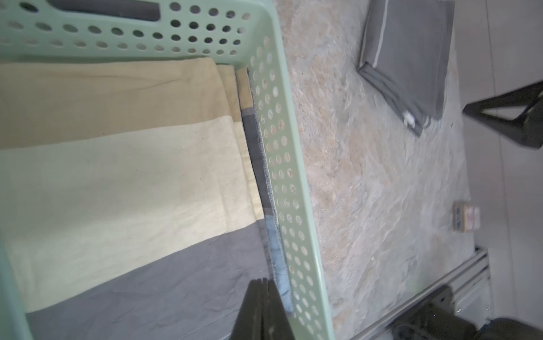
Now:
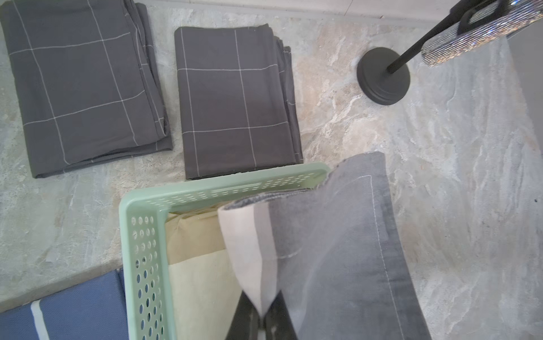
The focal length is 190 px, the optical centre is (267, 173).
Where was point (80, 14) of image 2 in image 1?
out of view
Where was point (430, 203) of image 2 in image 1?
[377, 115]
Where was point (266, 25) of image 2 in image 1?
out of view
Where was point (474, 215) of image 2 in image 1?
[410, 131]
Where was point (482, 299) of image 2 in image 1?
[410, 208]
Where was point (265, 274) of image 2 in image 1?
moved
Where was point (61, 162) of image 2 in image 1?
out of view
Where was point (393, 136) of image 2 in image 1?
[347, 33]
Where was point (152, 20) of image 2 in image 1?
out of view
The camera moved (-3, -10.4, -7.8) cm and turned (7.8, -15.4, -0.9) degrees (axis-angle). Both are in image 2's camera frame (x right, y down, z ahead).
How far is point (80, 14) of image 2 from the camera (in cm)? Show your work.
Match in image 1: out of view, so can't triangulate
Depth ≈ 29.0 cm
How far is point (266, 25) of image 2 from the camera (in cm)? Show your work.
Match in image 1: out of view, so can't triangulate
Depth ≈ 34.6 cm
